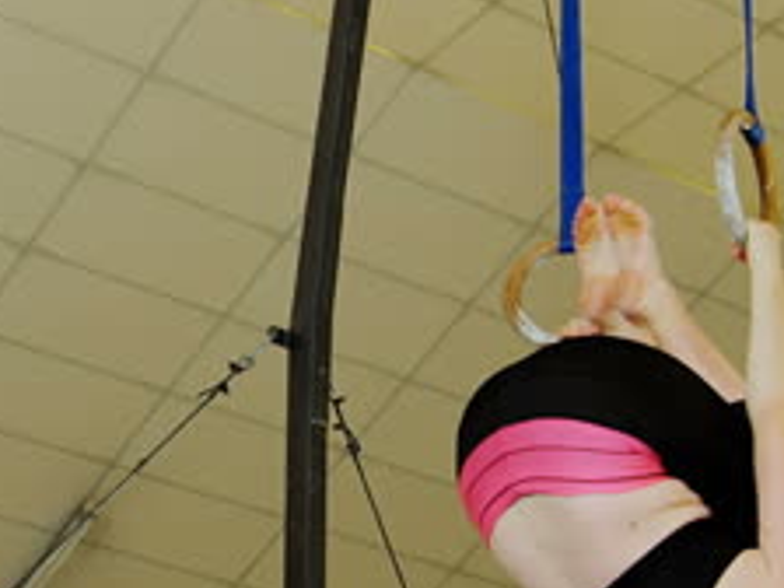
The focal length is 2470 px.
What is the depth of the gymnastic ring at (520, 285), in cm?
373.8
